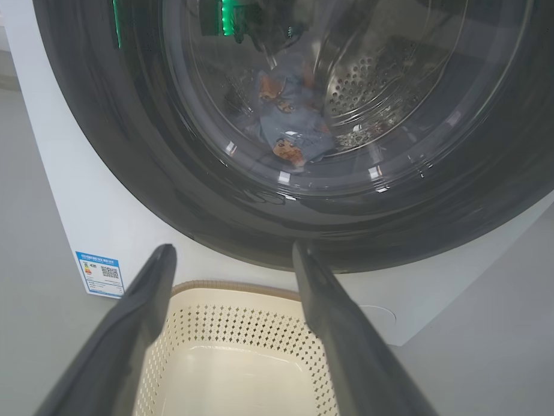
**Question:** How far are the surface at (373, 303) and the surface at (167, 346) from each other (centimeters)?
**Answer:** 32.1 cm

**Question:** I'm checking: the surface at (167, 346) further than 86 cm from the camera? Answer yes or no.
**Answer:** no

**Question:** the surface at (135, 214) further from lens than the surface at (473, 59)
Answer yes or no.
**Answer:** yes

